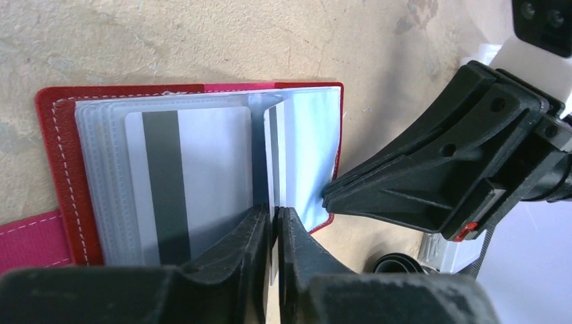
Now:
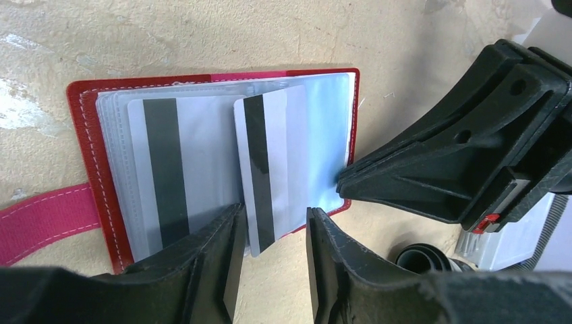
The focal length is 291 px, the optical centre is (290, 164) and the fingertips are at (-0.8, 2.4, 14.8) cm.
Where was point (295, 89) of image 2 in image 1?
[289, 102]
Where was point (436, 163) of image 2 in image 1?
[420, 176]
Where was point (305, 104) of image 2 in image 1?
[296, 118]
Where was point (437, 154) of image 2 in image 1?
[424, 167]
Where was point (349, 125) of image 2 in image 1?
[336, 139]
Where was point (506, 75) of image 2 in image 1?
[485, 94]
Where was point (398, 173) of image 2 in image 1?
[385, 186]
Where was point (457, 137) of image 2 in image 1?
[442, 150]
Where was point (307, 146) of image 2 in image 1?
[296, 162]
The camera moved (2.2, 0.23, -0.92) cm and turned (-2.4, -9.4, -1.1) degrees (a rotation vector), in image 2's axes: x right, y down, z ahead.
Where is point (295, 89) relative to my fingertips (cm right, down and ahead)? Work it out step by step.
Same point in image 1: (289, 102)
Lens distortion: small
Corrected for the turn = (289, 102) rotated by (2.4, 9.4, 1.1) degrees = (339, 89)
Parallax in x = 339 - 295 = 44 px
Pixels from centre = 339 - 290 = 49 px
Depth = (focal length * move right - pixels from centre * move ahead) / parallax = (291 * 2.2 - 49 * (-0.92)) / 44 = (640.2 - (-45.08)) / 44 = 685.28 / 44 = 15.6 cm
Right of the camera = (x - centre x) * depth / focal length = (295 - 290) * 15.6 / 291 = 0.3 cm
Down from the camera = (y - centre y) * depth / focal length = (89 - 164) * 15.6 / 291 = -4.0 cm
From the fingertips = (right, down, depth) - fingertips = (0.3, -4.0, 15.6) - (-0.8, 2.4, 14.8) = (1.1, -6.4, 0.8) cm
Would closing now pinch that exact spot? no
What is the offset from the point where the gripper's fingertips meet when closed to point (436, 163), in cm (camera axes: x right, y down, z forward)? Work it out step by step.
Same point in image 1: (420, 176)
Lens distortion: small
Corrected for the turn = (420, 176) rotated by (2.4, 9.4, 1.1) degrees = (482, 168)
Parallax in x = 482 - 436 = 46 px
Pixels from centre = 482 - 290 = 192 px
Depth = (focal length * move right - pixels from centre * move ahead) / parallax = (291 * 2.2 - 192 * (-0.92)) / 46 = (640.2 - (-176.64)) / 46 = 816.84 / 46 = 17.8 cm
Right of the camera = (x - centre x) * depth / focal length = (436 - 290) * 17.8 / 291 = 8.9 cm
Down from the camera = (y - centre y) * depth / focal length = (163 - 164) * 17.8 / 291 = -0.1 cm
From the fingertips = (right, down, depth) - fingertips = (8.9, -0.1, 17.8) - (-0.8, 2.4, 14.8) = (9.7, -2.5, 3.0) cm
Would closing now pinch that exact spot? no
